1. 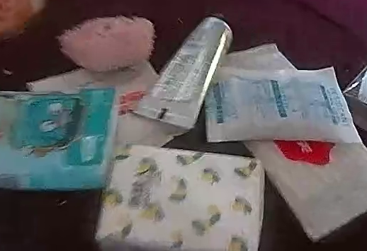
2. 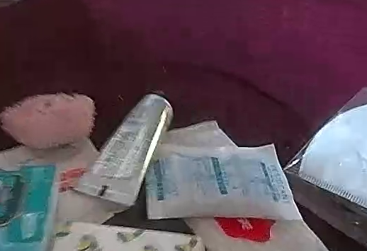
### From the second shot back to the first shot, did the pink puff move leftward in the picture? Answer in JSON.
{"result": "no"}

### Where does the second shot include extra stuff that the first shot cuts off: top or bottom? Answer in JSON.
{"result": "top"}

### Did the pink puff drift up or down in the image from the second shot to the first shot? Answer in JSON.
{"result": "up"}

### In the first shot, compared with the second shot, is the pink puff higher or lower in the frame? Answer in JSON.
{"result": "higher"}

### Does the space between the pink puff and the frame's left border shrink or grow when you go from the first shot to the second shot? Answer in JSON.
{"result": "shrink"}

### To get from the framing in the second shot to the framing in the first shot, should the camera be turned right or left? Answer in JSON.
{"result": "left"}

